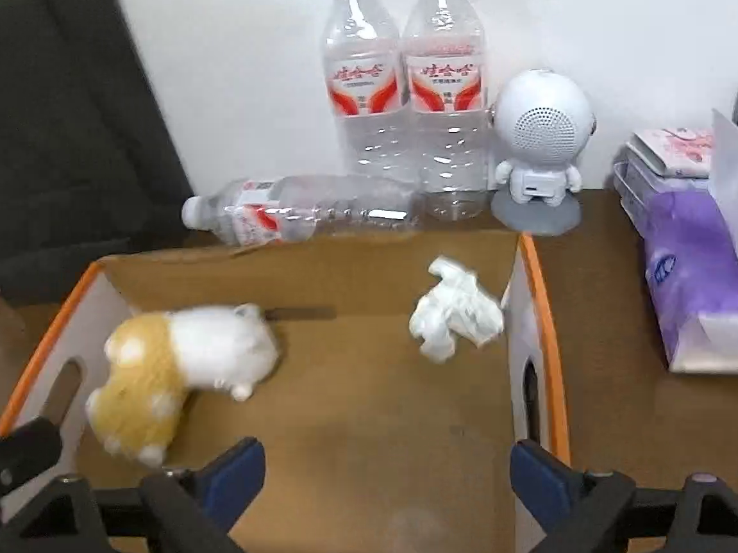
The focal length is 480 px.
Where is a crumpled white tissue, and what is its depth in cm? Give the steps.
Pixel: (452, 311)
Endpoints: (409, 329), (484, 289)
Apparent size = √((484 - 409)² + (329 - 289)²) = 85 px
Physical size ≈ 5.5 cm
Distance = focal length × physical size / apparent size = 480 × 5.5 / 85 = 31.1 cm
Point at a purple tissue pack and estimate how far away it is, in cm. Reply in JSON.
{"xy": [721, 281], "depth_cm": 24.0}
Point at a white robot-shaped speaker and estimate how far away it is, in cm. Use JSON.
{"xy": [542, 148], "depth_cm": 34.2}
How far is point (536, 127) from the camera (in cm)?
32.9
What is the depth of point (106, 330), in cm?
33.7
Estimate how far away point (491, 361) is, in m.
0.312
